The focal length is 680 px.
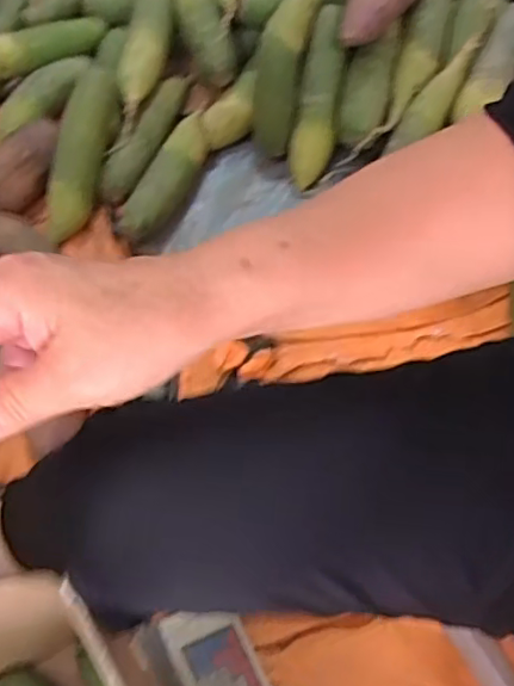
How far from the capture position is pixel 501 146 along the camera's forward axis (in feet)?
0.993

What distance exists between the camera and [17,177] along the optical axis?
841 millimetres

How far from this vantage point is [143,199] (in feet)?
2.822

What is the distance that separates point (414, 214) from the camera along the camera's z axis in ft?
0.978

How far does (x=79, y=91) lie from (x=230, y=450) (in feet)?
2.155

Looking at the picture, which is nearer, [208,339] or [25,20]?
[208,339]

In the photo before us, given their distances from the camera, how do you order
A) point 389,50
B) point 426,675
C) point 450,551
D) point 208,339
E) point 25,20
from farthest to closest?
point 25,20 → point 389,50 → point 426,675 → point 450,551 → point 208,339

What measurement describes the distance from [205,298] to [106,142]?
684 millimetres

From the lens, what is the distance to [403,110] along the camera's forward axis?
0.855 metres

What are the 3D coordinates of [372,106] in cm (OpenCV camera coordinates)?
(13.8, -28.2, 84.5)

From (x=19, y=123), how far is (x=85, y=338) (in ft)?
2.409

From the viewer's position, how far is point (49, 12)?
0.975 m

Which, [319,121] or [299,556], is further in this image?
[319,121]

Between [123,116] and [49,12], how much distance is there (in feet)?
0.741

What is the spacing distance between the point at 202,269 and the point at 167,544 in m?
0.144

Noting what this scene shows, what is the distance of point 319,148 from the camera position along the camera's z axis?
894 millimetres

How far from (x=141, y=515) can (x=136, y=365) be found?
10.3cm

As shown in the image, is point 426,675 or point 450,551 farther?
point 426,675

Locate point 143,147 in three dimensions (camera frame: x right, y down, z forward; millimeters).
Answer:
(-143, -244, 870)

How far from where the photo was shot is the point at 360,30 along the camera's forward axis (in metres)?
0.830

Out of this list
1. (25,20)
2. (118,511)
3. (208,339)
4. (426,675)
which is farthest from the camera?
(25,20)

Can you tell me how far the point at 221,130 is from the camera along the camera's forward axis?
3.035 ft

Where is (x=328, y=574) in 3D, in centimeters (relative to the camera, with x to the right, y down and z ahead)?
(3.7, 12.0, 34.4)
